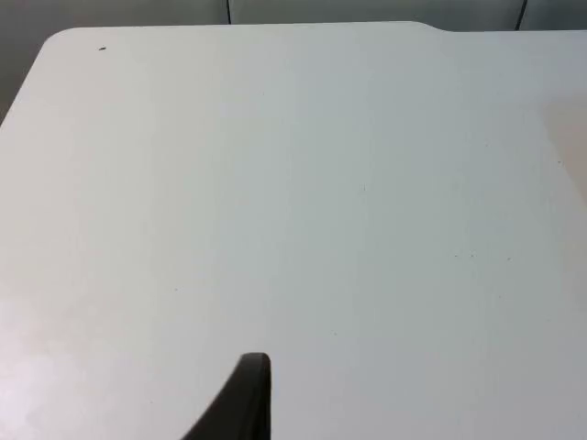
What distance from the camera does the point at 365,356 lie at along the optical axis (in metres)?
0.440

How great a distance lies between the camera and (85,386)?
432 mm

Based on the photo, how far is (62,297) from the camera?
48.6 cm

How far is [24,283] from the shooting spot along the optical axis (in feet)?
1.628

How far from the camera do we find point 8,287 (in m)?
0.494

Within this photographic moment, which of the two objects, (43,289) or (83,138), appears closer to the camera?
(43,289)

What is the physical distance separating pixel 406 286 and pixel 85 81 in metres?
0.474

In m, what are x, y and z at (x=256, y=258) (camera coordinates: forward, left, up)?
(0.505, 0.037, -0.026)

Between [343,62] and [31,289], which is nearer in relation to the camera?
[31,289]

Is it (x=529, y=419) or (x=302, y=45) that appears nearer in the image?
(x=529, y=419)

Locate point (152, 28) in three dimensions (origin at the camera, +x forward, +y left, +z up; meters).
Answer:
(0.773, 0.197, 0.275)

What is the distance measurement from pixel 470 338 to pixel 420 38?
1.450 ft

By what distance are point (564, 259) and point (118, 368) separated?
0.383 metres

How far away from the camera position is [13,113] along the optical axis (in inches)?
25.88

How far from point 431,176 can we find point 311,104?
173 mm

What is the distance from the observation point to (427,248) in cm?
50.7

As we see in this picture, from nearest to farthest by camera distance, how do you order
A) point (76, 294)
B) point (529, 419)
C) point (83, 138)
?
point (529, 419), point (76, 294), point (83, 138)

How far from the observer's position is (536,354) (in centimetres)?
43.6

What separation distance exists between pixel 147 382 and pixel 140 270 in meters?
0.109

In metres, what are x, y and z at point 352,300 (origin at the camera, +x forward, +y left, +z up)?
(0.474, -0.047, -0.059)

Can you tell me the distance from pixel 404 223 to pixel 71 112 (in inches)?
15.96

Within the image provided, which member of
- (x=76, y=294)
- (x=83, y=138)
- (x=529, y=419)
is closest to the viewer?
(x=529, y=419)

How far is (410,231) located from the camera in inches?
20.49
